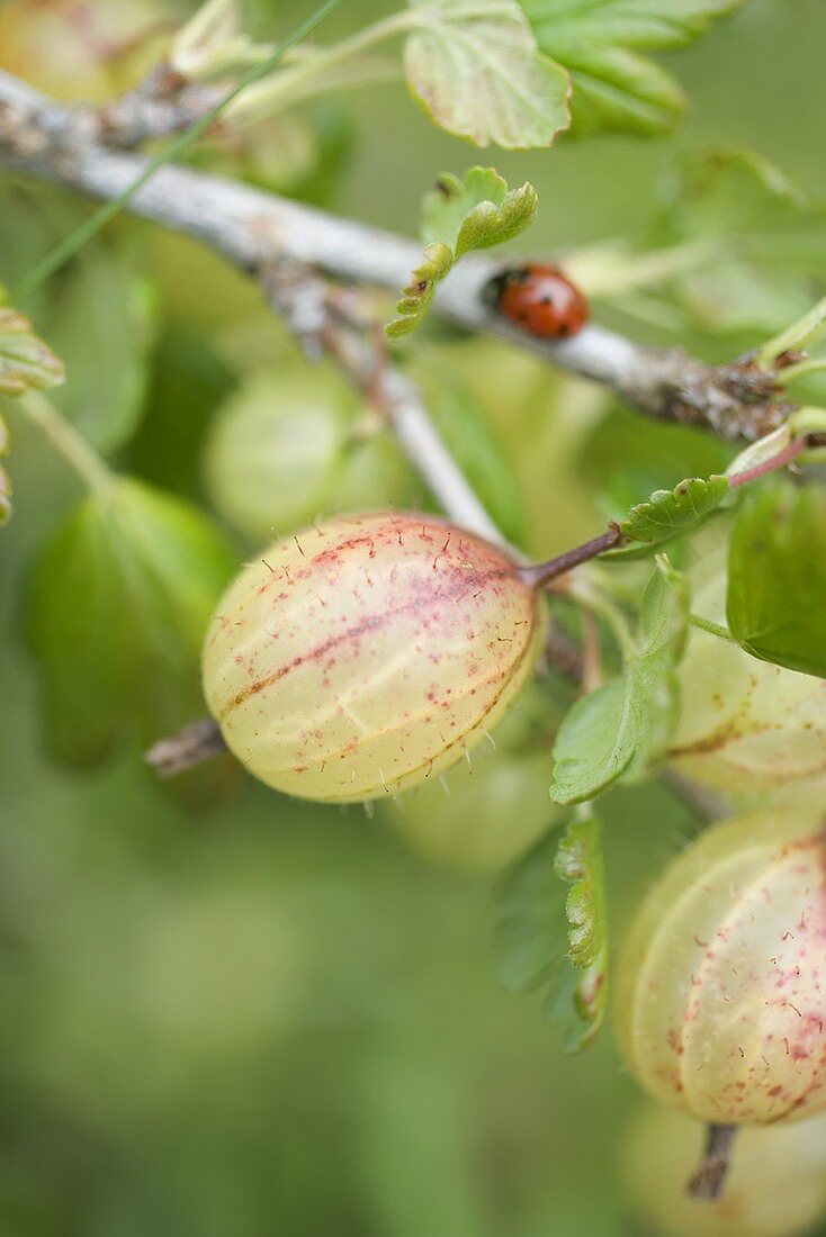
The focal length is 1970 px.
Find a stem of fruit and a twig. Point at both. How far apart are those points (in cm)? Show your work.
Stem of fruit: at (571, 558), depth: about 11.9 cm
Twig: at (378, 381), depth: about 14.7 cm
Gap across the image: about 1.9 cm
Depth gap = 14.7 - 11.9 = 2.8 cm
Total distance = sqrt(gap across the image^2 + depth gap^2) = sqrt(1.9^2 + 2.8^2) = 3.4 cm
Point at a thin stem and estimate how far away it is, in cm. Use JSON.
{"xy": [316, 66], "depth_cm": 14.0}
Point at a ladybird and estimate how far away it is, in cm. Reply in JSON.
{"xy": [541, 301], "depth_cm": 13.8}
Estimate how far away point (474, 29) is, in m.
0.132
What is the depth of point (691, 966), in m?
0.124
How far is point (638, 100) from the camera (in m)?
0.139
